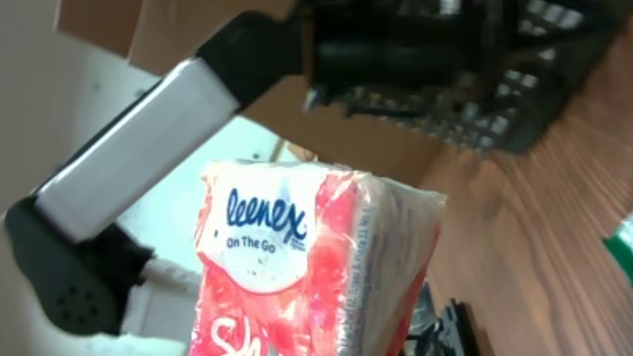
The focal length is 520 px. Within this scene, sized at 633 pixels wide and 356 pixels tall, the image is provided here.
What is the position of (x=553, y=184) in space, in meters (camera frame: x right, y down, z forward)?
(0.261, 0.007, 0.552)

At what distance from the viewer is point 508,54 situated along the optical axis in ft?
1.115

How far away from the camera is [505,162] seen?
0.683 meters

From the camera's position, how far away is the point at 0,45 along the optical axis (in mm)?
2638

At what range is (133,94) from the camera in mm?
2688

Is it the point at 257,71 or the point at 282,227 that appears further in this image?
the point at 257,71

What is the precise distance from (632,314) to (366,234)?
14.96 inches

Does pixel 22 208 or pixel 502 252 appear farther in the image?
pixel 502 252

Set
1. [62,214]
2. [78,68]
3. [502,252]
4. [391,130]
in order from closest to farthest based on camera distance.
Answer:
[62,214]
[502,252]
[391,130]
[78,68]

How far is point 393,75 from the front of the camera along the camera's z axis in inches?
15.24

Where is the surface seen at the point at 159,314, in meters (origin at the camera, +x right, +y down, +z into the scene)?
(-0.134, 0.117, 0.439)

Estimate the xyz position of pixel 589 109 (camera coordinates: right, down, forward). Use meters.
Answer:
(0.296, -0.074, 0.544)

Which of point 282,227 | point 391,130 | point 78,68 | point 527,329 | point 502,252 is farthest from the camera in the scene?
point 78,68

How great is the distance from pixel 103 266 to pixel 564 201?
0.445 meters

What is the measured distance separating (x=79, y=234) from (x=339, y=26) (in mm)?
263

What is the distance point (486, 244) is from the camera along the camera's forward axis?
25.30 inches

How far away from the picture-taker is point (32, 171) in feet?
9.384

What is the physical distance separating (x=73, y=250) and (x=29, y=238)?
3.4cm

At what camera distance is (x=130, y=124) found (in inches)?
15.65

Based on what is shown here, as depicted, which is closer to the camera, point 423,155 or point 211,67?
point 211,67

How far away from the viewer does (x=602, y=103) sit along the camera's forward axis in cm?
52.7

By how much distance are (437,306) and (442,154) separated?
33.4cm
